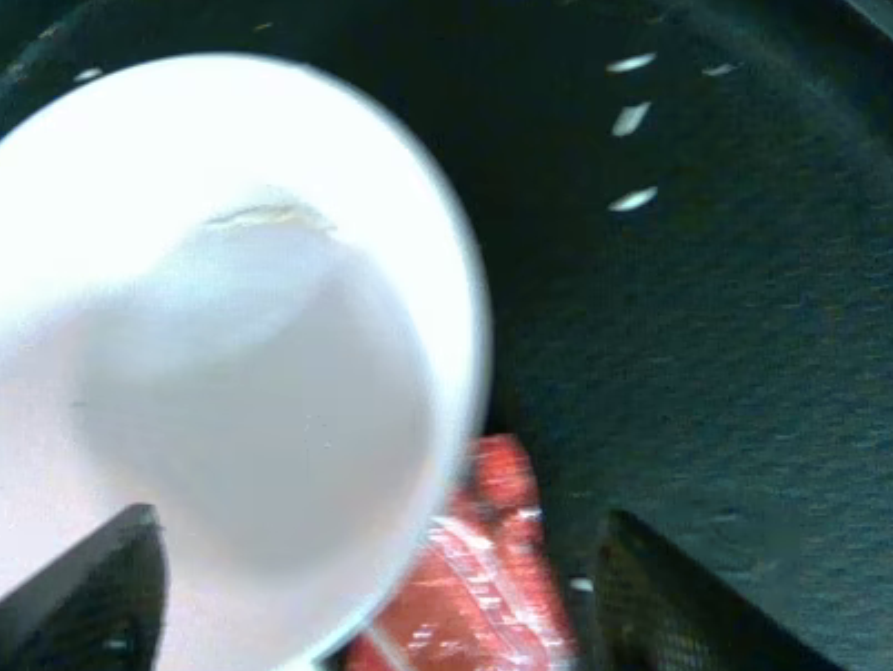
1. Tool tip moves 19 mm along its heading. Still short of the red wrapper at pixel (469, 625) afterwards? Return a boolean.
true
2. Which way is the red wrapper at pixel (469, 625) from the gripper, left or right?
right
